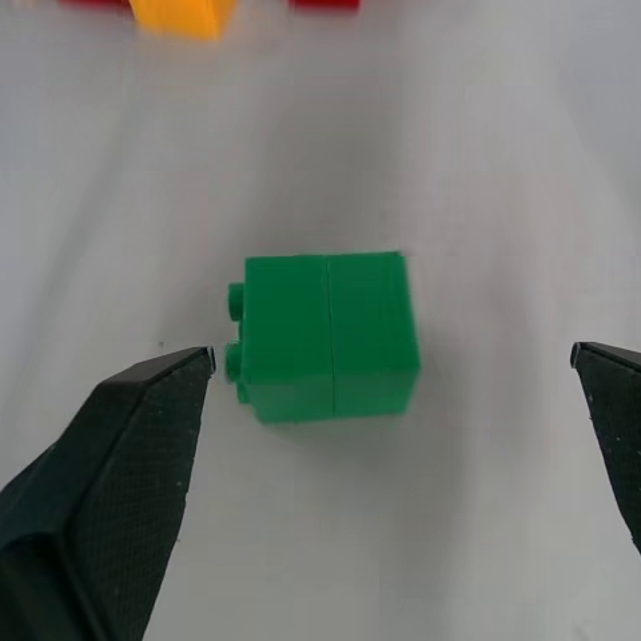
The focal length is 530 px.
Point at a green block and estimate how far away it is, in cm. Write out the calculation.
Pixel: (327, 347)
Edge pixels: (239, 341), (414, 334)
Span in pixels = √((414 - 239)² + (341 - 334)²) = 175 px
Real span ≈ 3.7 cm
Depth = focal length × real span / span in pixels = 530 × 3.7 / 175 = 11.2 cm
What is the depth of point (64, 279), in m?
0.151
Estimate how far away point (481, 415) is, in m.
0.140
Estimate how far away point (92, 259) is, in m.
0.154
